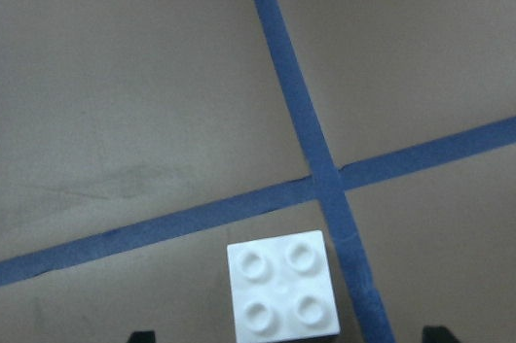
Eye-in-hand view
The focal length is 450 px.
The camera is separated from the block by 6 inches.
